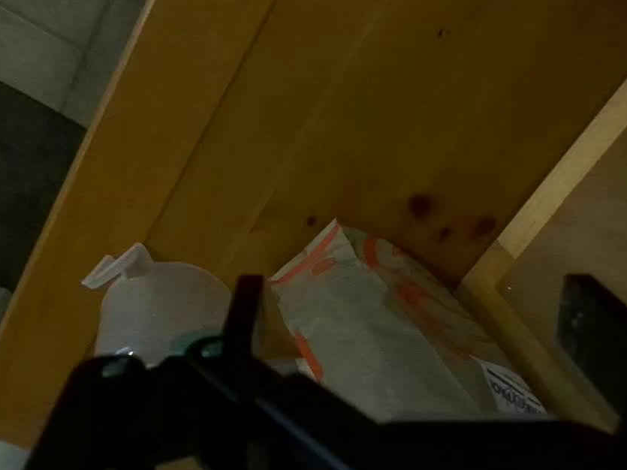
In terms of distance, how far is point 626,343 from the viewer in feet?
0.42

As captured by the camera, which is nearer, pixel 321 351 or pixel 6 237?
pixel 321 351

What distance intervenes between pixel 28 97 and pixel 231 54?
101.0 cm

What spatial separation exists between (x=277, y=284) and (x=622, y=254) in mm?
306

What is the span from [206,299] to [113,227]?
11.0 cm

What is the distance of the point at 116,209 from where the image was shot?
0.51m

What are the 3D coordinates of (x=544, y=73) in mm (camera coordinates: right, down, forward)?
(211, -149, 504)

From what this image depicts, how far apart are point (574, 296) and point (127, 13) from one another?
4.177 feet

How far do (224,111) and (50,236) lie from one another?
0.658ft

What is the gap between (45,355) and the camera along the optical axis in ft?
1.86

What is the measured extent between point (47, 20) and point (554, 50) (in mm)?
1112

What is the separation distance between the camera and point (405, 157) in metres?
0.52

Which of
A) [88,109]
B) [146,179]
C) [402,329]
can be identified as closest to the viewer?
[402,329]

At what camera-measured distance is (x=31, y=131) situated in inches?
50.86

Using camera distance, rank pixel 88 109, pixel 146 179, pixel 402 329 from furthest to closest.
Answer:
pixel 88 109, pixel 146 179, pixel 402 329

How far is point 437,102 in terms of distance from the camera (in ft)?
1.65

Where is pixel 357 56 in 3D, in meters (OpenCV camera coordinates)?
(0.038, -0.154, 0.473)

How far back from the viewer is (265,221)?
1.748 feet

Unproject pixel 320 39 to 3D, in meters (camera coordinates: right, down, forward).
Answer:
(0.006, -0.165, 0.462)

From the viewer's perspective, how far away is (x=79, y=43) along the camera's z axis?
1229 mm

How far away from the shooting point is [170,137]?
0.48 meters

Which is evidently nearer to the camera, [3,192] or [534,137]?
[534,137]

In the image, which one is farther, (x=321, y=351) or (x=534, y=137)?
(x=534, y=137)
